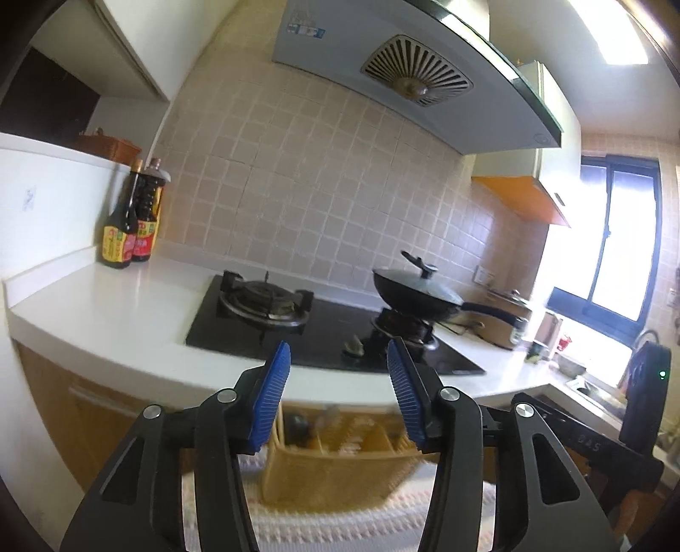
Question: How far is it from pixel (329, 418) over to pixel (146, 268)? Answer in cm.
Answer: 61.7cm

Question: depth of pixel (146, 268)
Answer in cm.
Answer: 56.4cm

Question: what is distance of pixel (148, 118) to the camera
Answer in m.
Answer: 0.551m

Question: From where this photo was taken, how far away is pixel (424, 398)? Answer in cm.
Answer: 7.3cm

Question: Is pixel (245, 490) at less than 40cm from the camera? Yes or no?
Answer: yes

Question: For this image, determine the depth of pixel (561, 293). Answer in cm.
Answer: 116.4cm

